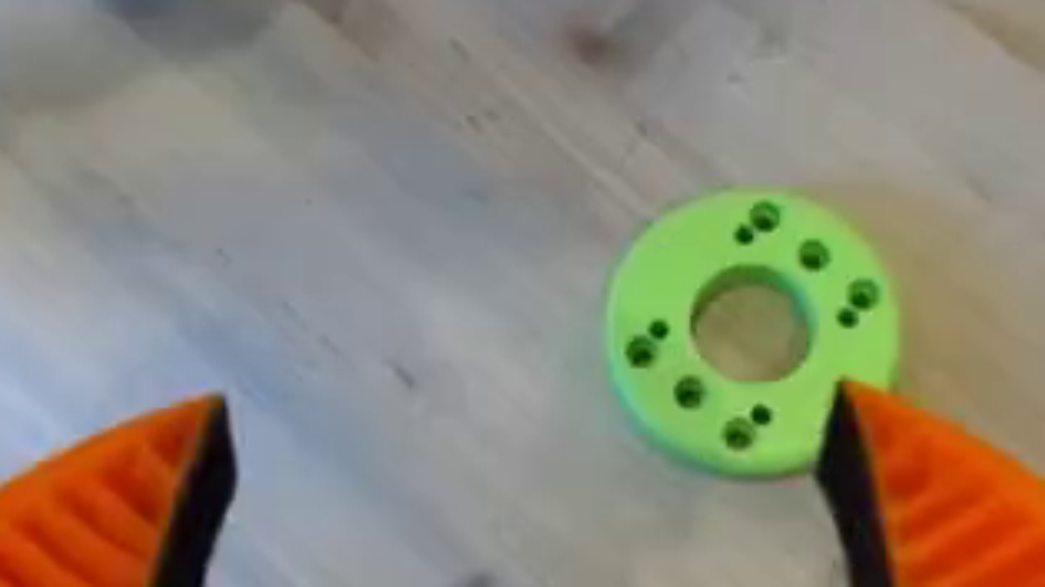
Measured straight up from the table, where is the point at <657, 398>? Approx. 1.9 cm.
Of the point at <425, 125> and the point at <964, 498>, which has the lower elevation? The point at <425, 125>.
